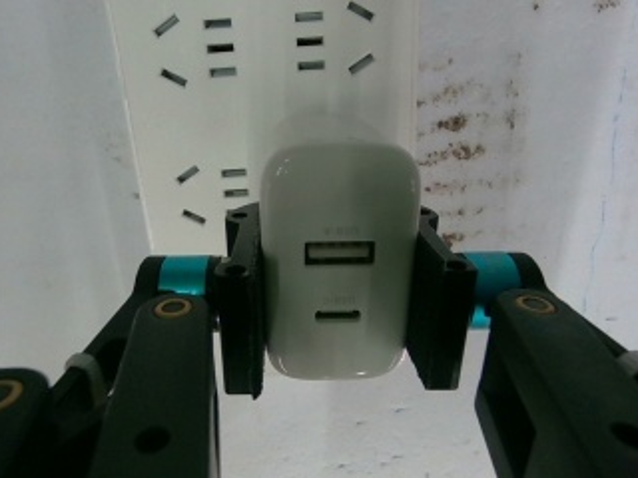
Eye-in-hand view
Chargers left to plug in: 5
How much farther from the camera is the spot at pixel [617, 82] than the spot at pixel [200, 142]? 3.3 centimetres
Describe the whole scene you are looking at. A black gripper with teal parts holds a white charger between its two fingers. Behind it is a white power strip with several slotted sockets, lying on a pale surface with brown stains on the right.
How far is the spot at pixel [244, 78] from where the picture was taken? 12.2 centimetres
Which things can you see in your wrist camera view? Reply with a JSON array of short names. ["white USB charger", "white power strip", "black gripper fingers", "white surface"]
In this picture, how far from the camera is the white USB charger seen at [339, 230]? 9.1 centimetres
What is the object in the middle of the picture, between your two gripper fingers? It is a white USB charger with two ports on its face.
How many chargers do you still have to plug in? 5 chargers
